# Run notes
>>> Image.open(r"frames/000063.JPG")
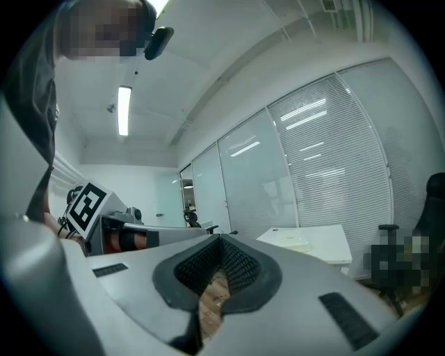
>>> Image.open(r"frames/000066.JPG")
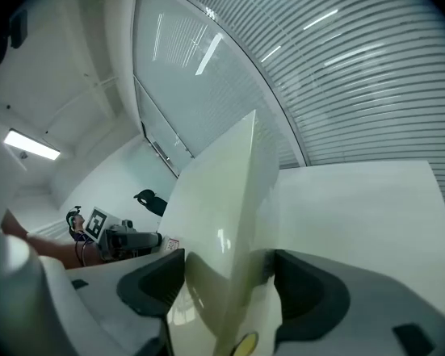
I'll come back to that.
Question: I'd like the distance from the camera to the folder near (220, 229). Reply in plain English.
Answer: The depth is 0.07 metres.

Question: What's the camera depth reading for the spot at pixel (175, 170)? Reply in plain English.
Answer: The depth is 3.01 metres.

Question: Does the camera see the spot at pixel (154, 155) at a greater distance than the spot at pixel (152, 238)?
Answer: Yes

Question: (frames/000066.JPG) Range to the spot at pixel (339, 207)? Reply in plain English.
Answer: I'd say 0.22 metres.

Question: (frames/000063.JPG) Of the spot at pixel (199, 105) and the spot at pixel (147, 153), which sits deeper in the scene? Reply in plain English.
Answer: The spot at pixel (147, 153) is deeper.

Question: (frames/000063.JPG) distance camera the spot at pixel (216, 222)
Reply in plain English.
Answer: It's roughly 1.98 metres from the lens.

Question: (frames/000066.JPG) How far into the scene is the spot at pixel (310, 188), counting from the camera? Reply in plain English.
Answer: It's about 0.34 metres away.

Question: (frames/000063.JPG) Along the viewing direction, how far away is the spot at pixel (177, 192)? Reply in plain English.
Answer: I'd say 3.15 metres.

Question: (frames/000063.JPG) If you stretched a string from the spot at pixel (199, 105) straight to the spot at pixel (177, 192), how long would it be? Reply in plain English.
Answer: It comes to 2.59 metres.

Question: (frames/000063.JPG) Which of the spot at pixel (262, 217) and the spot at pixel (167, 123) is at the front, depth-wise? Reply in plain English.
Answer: The spot at pixel (262, 217) is in front.

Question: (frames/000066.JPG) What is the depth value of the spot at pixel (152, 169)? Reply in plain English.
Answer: Approximately 2.84 metres.

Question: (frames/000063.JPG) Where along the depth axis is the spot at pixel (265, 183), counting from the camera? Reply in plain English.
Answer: It's roughly 1.32 metres from the lens.

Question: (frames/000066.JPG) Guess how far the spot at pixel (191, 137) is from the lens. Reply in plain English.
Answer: Maybe 1.10 metres.

